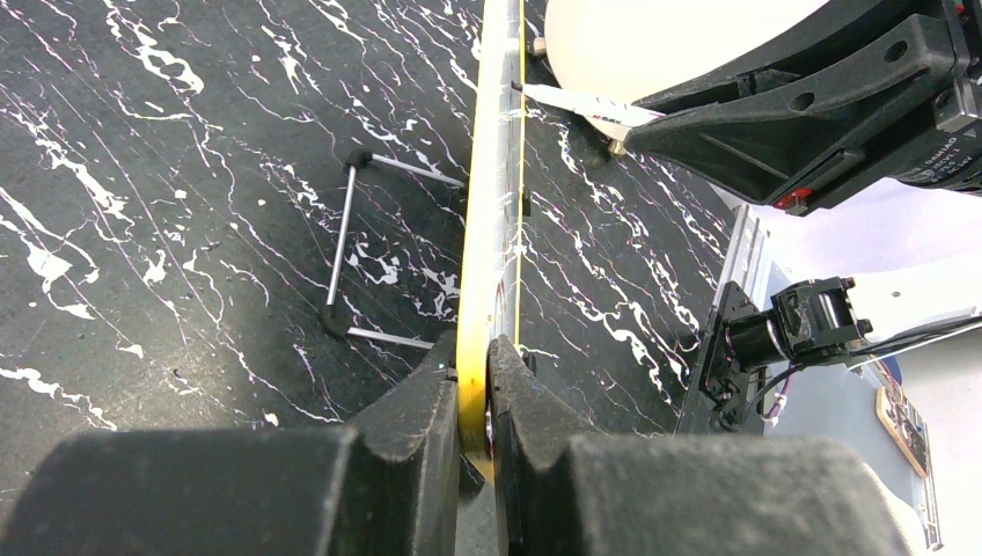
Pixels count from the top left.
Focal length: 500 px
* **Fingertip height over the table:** 20.3 cm.
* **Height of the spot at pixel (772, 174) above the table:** 23.6 cm.
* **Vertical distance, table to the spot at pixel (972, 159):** 29.9 cm.
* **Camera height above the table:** 32.3 cm.
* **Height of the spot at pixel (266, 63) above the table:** 0.0 cm.
